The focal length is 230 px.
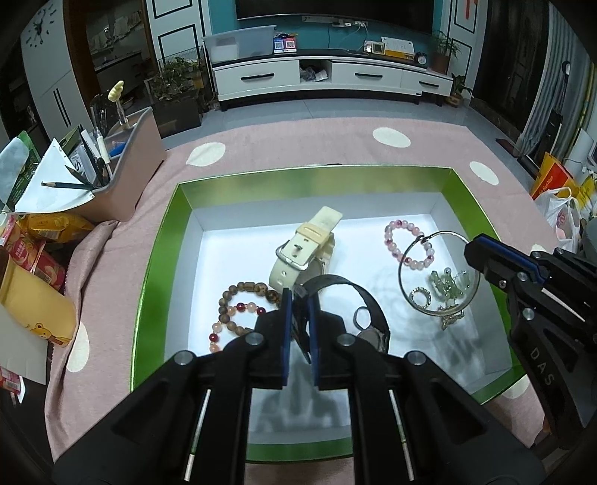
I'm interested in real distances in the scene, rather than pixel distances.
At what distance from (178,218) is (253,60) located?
1.542 meters

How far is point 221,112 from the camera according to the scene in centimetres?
147.2

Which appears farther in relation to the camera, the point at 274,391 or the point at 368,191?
the point at 368,191

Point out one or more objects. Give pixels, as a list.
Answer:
- matte black watch (368, 302)

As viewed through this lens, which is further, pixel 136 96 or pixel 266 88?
pixel 136 96

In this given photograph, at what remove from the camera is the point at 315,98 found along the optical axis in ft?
5.043

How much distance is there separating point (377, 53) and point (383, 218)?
6.431ft

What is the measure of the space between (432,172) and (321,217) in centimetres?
12.7

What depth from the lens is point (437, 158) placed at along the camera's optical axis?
0.325 m

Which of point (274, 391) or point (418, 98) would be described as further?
point (418, 98)

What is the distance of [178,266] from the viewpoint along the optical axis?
175 millimetres

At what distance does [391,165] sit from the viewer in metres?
0.188

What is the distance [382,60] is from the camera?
126.4 cm

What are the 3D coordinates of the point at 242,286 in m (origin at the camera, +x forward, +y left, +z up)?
(0.195, 0.049, -0.044)

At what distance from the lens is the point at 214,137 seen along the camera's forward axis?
0.362m

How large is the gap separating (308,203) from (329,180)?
3.3cm

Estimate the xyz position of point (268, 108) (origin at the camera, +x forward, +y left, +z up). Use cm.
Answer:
(144.7, 21.1, 90.9)

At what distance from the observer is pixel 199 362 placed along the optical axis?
0.066 m
